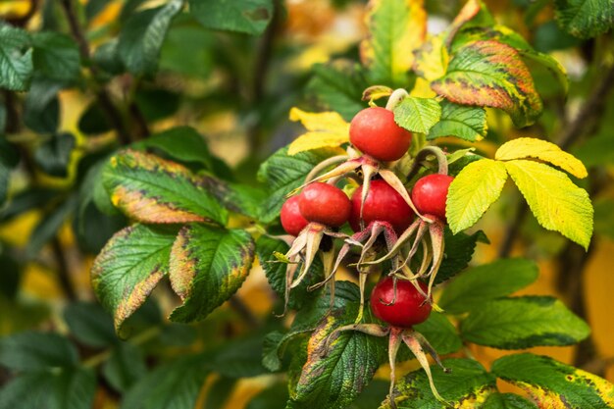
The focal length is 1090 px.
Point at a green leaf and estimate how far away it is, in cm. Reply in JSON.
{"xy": [524, 324], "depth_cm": 44.1}
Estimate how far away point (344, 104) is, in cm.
49.5
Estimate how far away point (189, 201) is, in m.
0.439
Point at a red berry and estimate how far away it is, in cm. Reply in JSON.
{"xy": [381, 207], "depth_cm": 37.5}
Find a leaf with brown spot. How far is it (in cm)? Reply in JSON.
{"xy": [159, 190], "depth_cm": 43.8}
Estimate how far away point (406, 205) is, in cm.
37.8
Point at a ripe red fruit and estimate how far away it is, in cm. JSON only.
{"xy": [379, 134], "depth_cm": 38.3}
